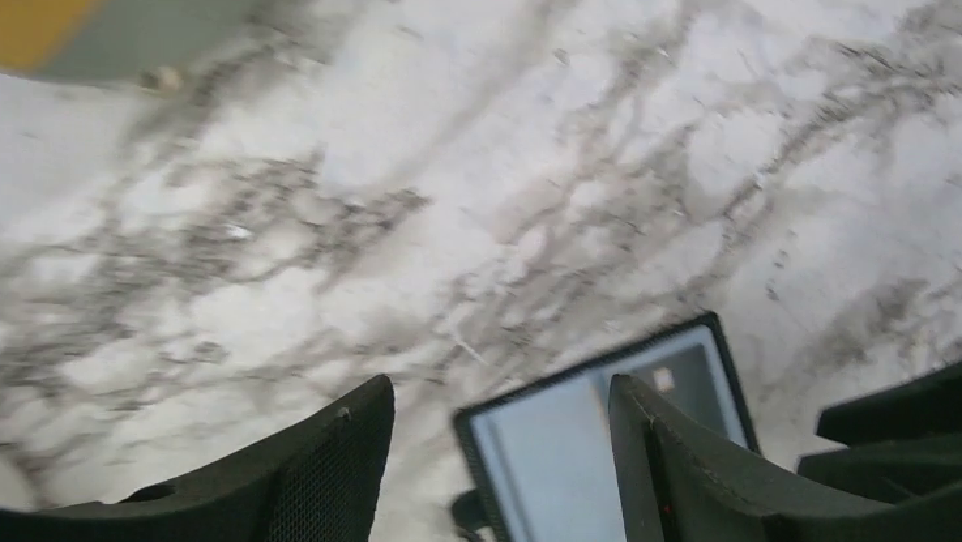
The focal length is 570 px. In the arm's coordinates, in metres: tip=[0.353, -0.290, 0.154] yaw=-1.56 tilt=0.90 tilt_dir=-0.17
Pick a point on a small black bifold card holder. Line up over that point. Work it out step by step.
Small black bifold card holder: at (533, 434)
Where the gripper would land: (450, 353)
Gap right in the picture: about 0.041 m
Gap up in the picture: about -0.041 m
Picture right, in the arm's axes = (cos(yaw), sin(yaw)) = (cos(-1.56), sin(-1.56)) = (0.011, -1.000)
Picture up, in the arm's axes = (-sin(yaw), cos(yaw)) = (1.000, 0.011)
Move = gap right * picture right + gap up * picture up = 0.041 * (0.011, -1.000) + (-0.041) * (1.000, 0.011) = (-0.041, -0.041) m
Target = tip + move = (0.353, -0.290) + (-0.041, -0.041) = (0.312, -0.331) m
Length of the move = sqrt((-0.041)^2 + (-0.041)^2) = 0.058 m
Lined up already (within 0.02 m)? 0.058 >= 0.02, so no
